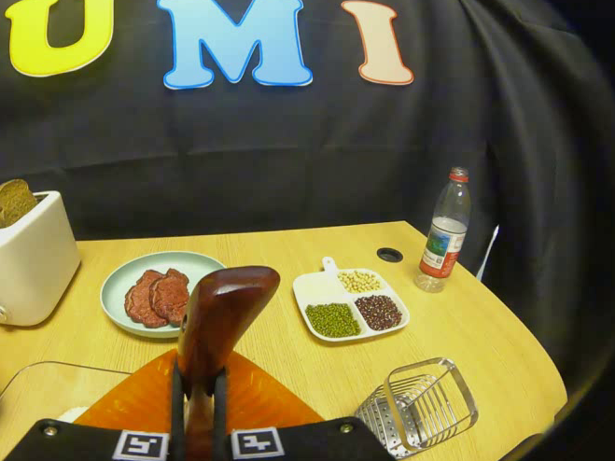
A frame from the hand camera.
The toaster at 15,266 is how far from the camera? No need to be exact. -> 0.24 m.
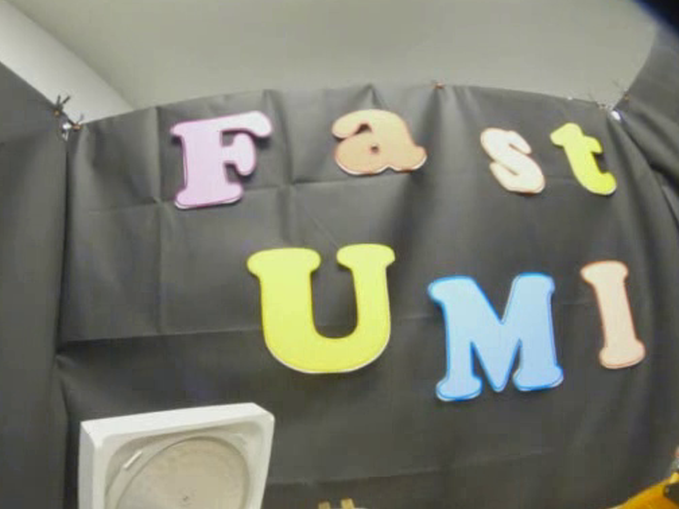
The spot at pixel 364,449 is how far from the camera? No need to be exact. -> 0.89 m.
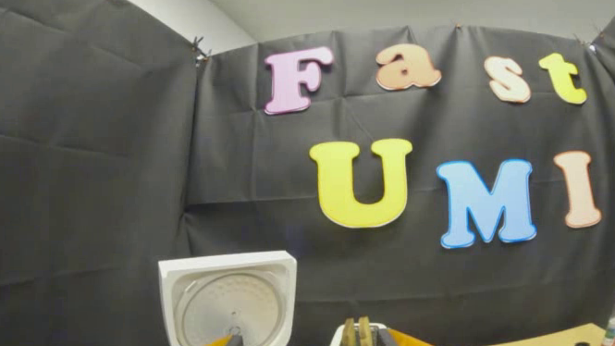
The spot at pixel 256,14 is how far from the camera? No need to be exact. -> 2.65 m.
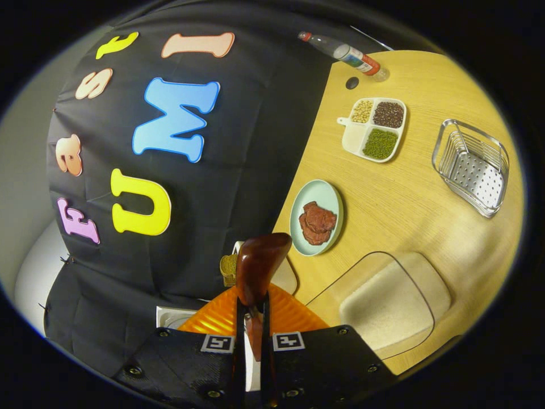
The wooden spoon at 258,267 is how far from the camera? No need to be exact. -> 0.09 m.
